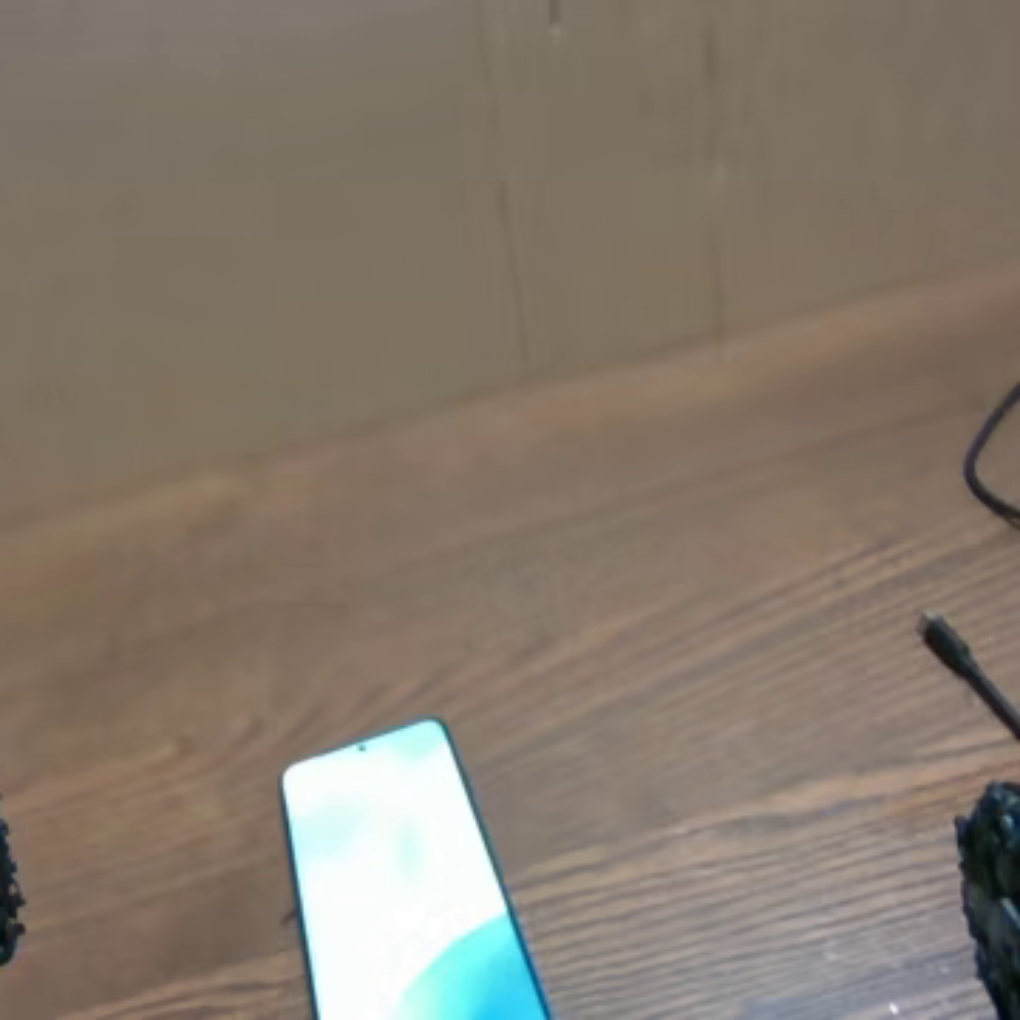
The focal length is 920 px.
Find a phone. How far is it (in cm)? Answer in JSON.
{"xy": [412, 933], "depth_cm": 32.4}
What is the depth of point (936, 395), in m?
0.555
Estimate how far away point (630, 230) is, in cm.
62.2
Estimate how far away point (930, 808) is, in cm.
33.4
